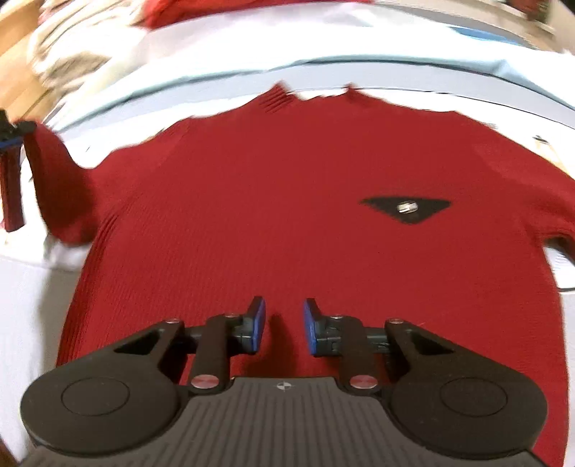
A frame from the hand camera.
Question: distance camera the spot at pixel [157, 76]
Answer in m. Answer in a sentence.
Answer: The spot at pixel [157, 76] sits 0.513 metres from the camera.

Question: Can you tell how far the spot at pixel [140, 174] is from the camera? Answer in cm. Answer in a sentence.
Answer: In camera coordinates, the spot at pixel [140, 174] has a depth of 31.3 centimetres.

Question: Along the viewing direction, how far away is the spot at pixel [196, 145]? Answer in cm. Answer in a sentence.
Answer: The spot at pixel [196, 145] sits 32.2 centimetres from the camera.

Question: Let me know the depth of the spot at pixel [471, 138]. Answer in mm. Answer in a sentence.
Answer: The spot at pixel [471, 138] appears at a camera distance of 260 millimetres.

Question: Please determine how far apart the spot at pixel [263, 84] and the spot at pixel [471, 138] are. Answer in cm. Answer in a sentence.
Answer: The distance from the spot at pixel [263, 84] to the spot at pixel [471, 138] is 35.7 centimetres.

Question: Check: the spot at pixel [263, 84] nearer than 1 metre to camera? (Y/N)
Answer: Y.

